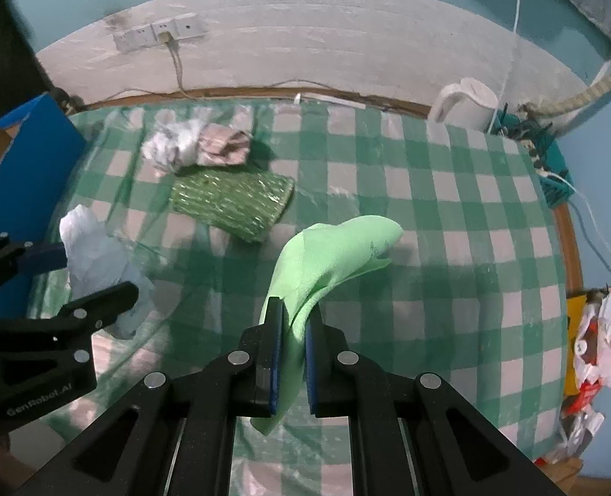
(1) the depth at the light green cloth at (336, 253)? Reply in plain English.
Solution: It's about 12.7 cm away.
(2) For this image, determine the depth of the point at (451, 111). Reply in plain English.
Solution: 55.9 cm, roughly.
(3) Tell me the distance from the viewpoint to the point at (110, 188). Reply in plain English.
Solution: I'd say 23.8 cm.
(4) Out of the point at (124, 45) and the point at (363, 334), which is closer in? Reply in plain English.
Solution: The point at (363, 334) is closer.
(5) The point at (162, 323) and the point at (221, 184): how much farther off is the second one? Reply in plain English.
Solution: Something like 3.3 cm.
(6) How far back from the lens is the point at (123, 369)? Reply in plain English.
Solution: Depth: 18.3 cm.
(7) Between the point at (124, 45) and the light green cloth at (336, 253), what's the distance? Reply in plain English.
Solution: Just about 100.9 cm.
